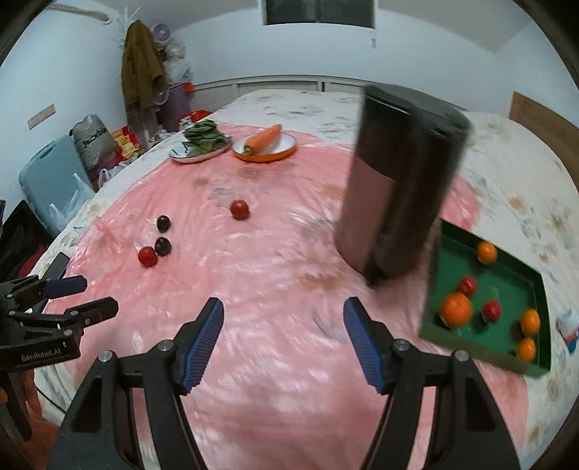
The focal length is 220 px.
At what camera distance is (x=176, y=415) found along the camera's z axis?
0.136 feet

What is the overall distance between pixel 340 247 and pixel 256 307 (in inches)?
5.92

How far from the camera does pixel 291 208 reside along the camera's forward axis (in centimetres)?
37.7

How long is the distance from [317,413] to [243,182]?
41.5cm

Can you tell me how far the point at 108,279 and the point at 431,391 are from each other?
0.47 metres

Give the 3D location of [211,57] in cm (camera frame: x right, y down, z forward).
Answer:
(-68.9, -176.2, 149.0)

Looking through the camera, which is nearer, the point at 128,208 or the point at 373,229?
the point at 373,229

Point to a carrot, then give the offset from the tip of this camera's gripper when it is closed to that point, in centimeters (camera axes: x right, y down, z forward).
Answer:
(262, 139), offset (-5.5, -29.7, 39.2)

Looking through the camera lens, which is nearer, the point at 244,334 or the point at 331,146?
the point at 244,334

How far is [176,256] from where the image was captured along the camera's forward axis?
313 millimetres

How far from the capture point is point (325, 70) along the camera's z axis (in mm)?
1443

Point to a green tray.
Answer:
(532, 365)

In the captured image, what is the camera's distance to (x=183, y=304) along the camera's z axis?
25.2 centimetres

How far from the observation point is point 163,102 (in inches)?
59.88

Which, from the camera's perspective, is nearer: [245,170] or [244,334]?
[244,334]

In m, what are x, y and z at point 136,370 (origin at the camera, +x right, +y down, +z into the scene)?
(-0.055, 0.048, 0.060)

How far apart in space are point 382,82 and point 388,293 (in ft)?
6.30

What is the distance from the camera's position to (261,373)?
0.19m

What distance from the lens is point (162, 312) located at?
0.24m

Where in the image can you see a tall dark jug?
(402, 188)
